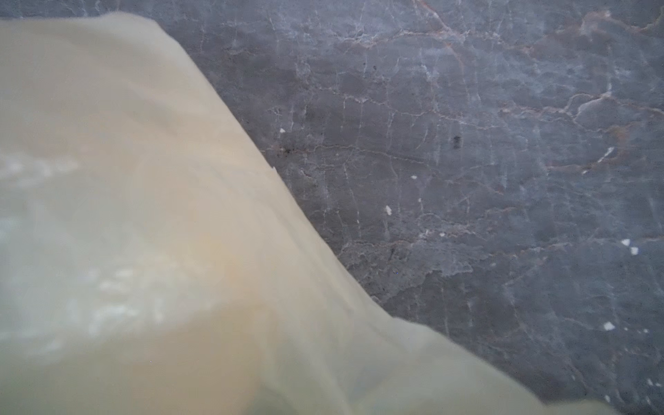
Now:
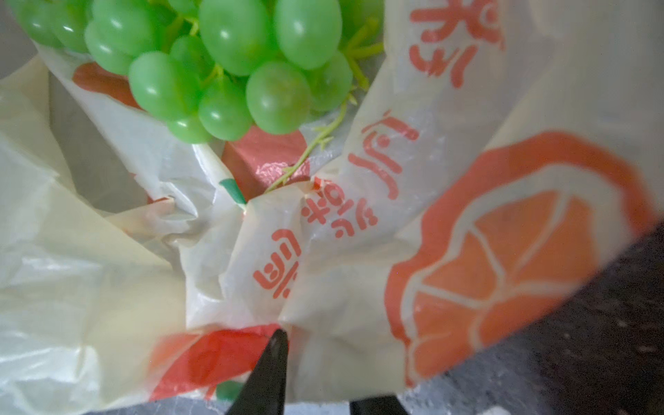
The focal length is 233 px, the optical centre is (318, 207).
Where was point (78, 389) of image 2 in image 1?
out of view
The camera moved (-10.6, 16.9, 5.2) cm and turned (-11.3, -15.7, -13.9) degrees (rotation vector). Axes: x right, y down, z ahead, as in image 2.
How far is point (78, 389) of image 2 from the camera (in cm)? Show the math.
In image 1: out of view, so can't triangulate
Depth by eye ≈ 8.6 cm
